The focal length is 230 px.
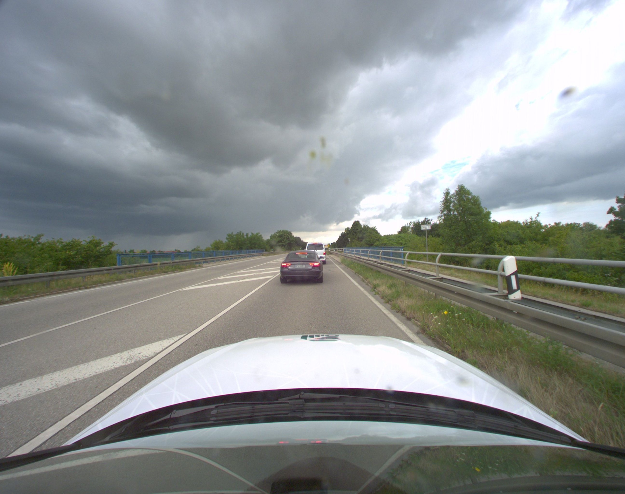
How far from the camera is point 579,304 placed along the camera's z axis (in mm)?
5316

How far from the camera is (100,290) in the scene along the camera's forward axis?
29.8ft

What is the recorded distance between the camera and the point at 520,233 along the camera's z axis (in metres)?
11.6

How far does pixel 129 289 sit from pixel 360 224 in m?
49.7

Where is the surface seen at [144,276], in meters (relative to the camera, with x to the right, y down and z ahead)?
(-9.38, 1.68, 12.72)

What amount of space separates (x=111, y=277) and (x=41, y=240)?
4491mm

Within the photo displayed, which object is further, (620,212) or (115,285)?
(620,212)

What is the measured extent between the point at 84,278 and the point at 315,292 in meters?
10.2

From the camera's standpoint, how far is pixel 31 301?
7155 millimetres

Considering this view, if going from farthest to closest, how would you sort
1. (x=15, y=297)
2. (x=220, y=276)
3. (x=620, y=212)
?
(x=620, y=212) → (x=220, y=276) → (x=15, y=297)

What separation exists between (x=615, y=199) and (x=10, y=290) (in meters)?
45.7

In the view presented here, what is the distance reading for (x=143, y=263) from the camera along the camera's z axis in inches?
594

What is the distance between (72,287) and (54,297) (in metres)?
1.41

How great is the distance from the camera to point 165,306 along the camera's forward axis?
6.31 metres

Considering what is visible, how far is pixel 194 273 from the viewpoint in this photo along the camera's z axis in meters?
14.8

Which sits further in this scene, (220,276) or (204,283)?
(220,276)

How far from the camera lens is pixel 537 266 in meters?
8.64

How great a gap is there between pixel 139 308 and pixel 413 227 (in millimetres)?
68382

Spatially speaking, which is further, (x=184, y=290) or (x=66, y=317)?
(x=184, y=290)

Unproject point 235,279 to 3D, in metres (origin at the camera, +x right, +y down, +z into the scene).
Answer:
(-3.92, 1.63, 11.28)

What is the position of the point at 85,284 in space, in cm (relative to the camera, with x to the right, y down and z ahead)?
(-963, 158, 975)

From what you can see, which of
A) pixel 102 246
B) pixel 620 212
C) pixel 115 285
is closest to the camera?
pixel 115 285

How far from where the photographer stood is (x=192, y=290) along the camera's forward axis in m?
8.76
